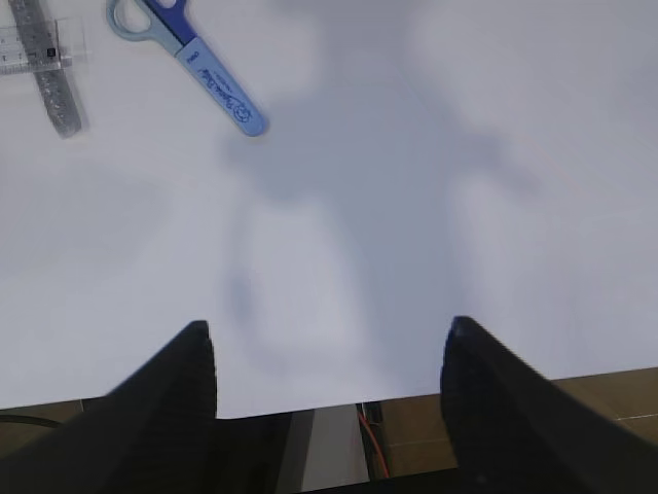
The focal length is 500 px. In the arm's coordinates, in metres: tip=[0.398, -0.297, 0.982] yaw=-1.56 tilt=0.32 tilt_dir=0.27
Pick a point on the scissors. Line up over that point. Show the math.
Scissors: at (170, 28)
Spot straight below the gripper: (347, 230)
Error right in the picture ≈ -0.108 m
Error up in the picture ≈ 0.123 m
Picture right, in the arm's axes = (cos(yaw), sin(yaw)) = (cos(-1.56), sin(-1.56)) = (0.011, -1.000)
Picture up, in the arm's axes = (-sin(yaw), cos(yaw)) = (1.000, 0.011)
Move = error right × picture right + error up × picture up = -0.108 × (0.011, -1.000) + 0.123 × (1.000, 0.011) = (0.122, 0.109) m
Target = tip + move = (0.398, -0.297) + (0.122, 0.109) = (0.520, -0.188) m
Length of the move = √(0.122² + 0.109²) = 0.164 m
Already lined up (within 0.02 m)? 0.164 ≥ 0.02, so no
